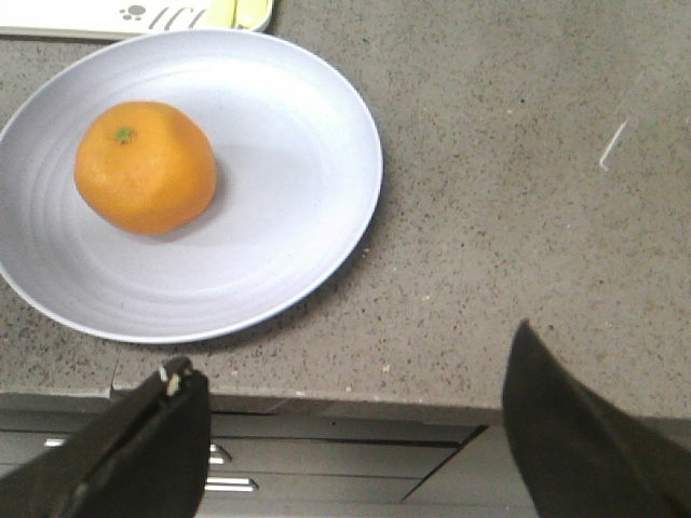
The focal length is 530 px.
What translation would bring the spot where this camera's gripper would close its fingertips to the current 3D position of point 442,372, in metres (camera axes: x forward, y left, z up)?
(0.164, -0.050, -0.035)

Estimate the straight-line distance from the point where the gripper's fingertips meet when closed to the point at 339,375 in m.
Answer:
0.167

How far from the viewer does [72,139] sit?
343mm

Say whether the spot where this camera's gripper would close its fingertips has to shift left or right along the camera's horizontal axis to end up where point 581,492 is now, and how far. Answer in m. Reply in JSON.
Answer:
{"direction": "right", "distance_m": 0.034}

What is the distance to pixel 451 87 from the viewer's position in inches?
15.29

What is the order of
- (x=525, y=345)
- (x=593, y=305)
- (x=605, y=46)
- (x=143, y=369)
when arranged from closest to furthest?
1. (x=525, y=345)
2. (x=143, y=369)
3. (x=593, y=305)
4. (x=605, y=46)

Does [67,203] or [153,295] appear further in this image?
[67,203]

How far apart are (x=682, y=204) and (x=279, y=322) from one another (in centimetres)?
26.3

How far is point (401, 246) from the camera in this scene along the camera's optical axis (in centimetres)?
32.0

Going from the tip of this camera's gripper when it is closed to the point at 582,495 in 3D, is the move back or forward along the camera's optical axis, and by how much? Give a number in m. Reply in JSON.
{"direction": "back", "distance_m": 0.034}

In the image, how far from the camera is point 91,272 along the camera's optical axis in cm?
30.6

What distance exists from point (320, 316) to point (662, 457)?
231 millimetres

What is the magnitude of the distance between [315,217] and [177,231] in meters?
0.084

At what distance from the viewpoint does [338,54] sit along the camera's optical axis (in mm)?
405

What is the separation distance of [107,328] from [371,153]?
17.3cm

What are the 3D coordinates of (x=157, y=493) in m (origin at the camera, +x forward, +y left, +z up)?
(0.091, 0.031, -0.042)

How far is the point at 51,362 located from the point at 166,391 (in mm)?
223

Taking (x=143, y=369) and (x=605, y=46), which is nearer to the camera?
(x=143, y=369)

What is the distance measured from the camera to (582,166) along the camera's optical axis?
0.353m

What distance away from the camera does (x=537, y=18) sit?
42.9 centimetres

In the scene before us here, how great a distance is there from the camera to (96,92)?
0.352 metres

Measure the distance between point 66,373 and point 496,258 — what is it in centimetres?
24.4

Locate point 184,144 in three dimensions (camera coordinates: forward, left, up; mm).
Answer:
(282, 84, 54)

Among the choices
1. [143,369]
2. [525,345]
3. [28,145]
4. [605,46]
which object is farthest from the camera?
[605,46]

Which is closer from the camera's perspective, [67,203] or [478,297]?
[478,297]

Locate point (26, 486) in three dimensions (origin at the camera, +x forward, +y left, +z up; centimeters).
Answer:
(6.9, 4.1, -3.1)

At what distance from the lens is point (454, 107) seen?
0.378m
